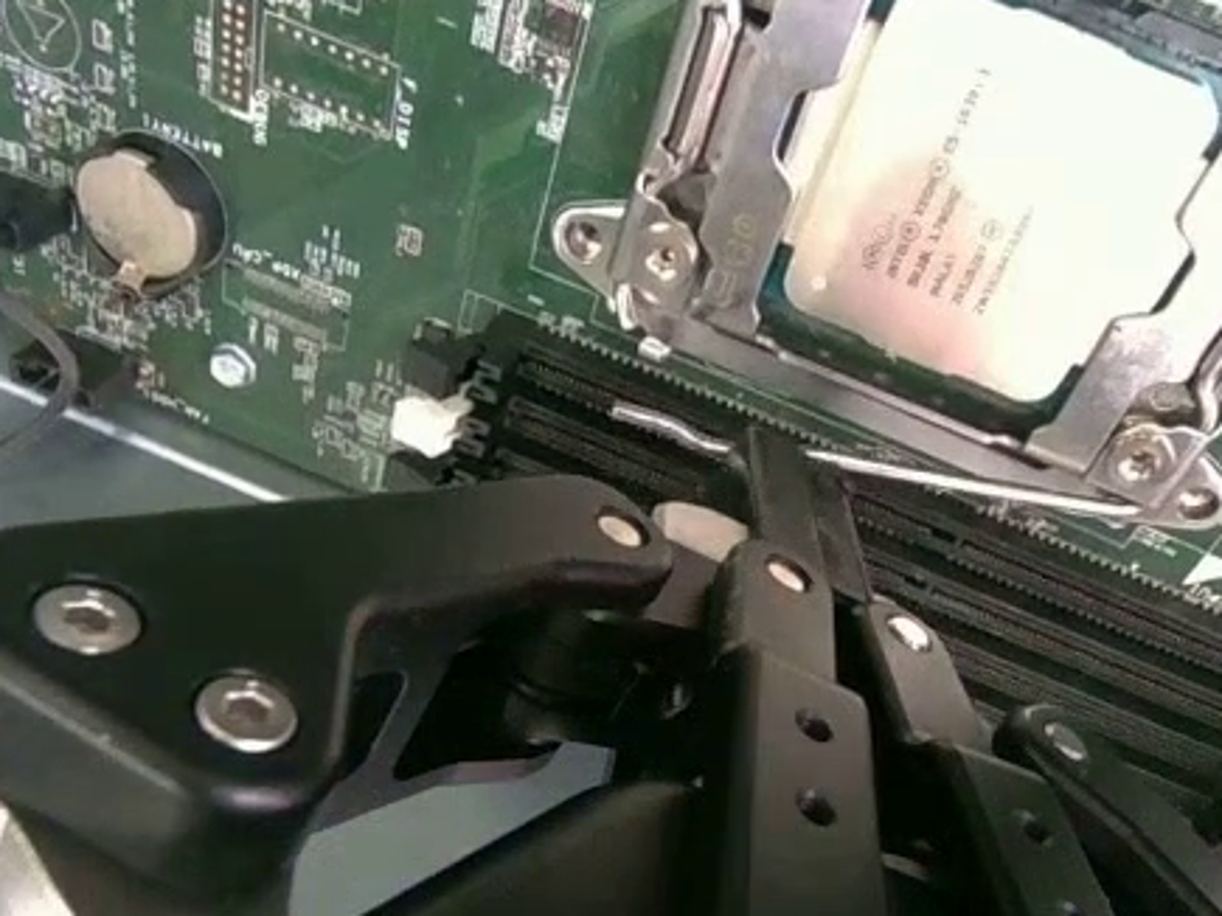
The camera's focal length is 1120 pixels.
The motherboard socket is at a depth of 152 millimetres.
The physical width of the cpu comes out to 45 millimetres.
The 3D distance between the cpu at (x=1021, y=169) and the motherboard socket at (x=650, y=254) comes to 50 millimetres.
